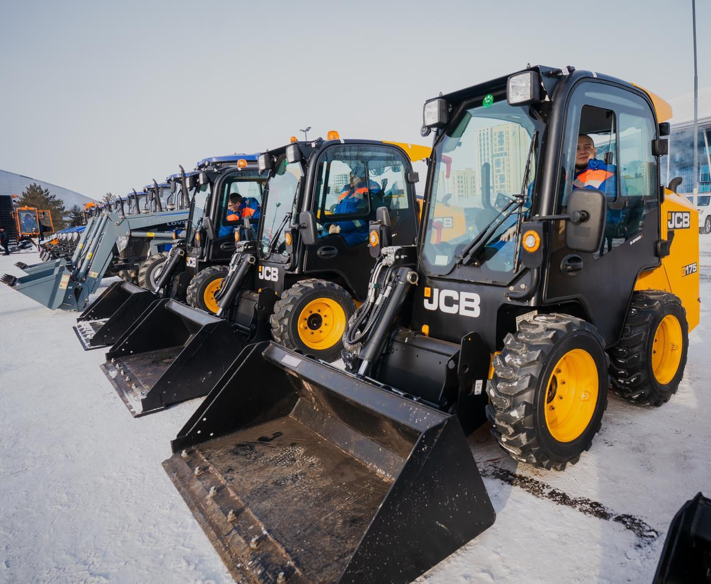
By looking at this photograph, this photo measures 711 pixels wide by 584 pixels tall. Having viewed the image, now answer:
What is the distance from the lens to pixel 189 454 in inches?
118

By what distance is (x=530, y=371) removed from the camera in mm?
2604

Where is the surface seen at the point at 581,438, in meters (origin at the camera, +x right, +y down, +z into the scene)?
(1.39, 0.90, 2.97)

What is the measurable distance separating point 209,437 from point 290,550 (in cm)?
116

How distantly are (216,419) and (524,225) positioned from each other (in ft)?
7.47

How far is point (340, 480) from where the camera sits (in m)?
2.69

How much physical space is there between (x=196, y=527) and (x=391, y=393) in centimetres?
130

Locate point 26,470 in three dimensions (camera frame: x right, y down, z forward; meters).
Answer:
(-2.26, 1.23, 3.31)

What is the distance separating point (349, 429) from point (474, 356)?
0.91 meters

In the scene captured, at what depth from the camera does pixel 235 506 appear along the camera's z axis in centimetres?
252

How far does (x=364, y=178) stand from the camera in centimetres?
581

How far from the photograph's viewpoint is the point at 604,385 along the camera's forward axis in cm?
304

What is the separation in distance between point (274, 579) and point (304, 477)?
71 centimetres

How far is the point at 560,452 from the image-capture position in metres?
2.82

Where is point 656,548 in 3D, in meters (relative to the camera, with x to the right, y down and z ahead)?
(1.43, 1.21, 2.28)

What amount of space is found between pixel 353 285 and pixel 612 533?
3.91 meters

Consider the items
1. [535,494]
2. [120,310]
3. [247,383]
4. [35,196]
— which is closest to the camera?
[535,494]

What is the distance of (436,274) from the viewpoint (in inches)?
133

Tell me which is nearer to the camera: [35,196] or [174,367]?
[174,367]

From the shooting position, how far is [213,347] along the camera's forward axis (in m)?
4.35

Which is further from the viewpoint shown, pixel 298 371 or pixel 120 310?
pixel 120 310

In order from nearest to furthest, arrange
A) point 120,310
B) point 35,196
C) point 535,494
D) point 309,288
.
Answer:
1. point 535,494
2. point 309,288
3. point 120,310
4. point 35,196

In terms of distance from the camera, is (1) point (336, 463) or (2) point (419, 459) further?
(1) point (336, 463)
